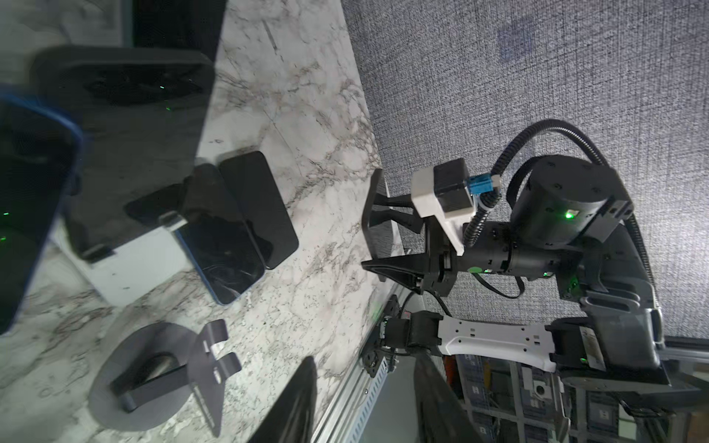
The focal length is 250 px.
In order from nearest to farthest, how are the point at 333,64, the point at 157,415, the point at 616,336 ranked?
the point at 157,415
the point at 616,336
the point at 333,64

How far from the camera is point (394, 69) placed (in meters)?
0.662

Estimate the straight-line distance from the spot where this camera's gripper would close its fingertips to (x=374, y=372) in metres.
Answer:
0.514

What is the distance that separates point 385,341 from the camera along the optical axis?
1.899 ft

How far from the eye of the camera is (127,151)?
12.9 cm

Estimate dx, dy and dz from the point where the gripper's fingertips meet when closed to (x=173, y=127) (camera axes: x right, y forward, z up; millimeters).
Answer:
(-108, 47, 104)

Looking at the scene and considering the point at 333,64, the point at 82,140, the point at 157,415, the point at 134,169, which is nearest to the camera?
the point at 82,140

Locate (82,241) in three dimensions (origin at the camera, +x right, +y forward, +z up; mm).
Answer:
(-176, 154, -8)

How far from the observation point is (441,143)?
0.682 metres

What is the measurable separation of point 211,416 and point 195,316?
0.402ft

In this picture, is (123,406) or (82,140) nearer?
(82,140)

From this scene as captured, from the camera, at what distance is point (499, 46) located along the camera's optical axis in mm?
554

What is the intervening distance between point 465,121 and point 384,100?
0.751 feet

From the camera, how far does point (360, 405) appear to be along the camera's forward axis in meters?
0.503

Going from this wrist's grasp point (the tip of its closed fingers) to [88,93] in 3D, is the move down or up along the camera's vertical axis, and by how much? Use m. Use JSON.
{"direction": "up", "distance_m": 0.100}

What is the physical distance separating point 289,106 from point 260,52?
0.257ft

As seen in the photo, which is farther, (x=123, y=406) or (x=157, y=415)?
(x=157, y=415)

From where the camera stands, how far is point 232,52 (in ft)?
1.101

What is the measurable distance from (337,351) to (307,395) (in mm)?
425

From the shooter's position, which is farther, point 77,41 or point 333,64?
point 333,64

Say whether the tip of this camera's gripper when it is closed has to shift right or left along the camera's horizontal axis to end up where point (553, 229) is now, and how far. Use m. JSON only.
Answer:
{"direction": "right", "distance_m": 0.167}

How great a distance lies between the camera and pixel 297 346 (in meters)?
0.381

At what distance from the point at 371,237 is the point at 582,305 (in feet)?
0.729

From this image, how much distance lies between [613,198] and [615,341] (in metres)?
0.187

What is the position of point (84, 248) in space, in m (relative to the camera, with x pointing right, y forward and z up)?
(-0.182, 0.161, -0.013)

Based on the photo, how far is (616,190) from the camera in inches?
8.00

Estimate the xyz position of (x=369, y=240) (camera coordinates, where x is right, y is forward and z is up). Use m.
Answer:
(0.005, 0.264, -0.013)
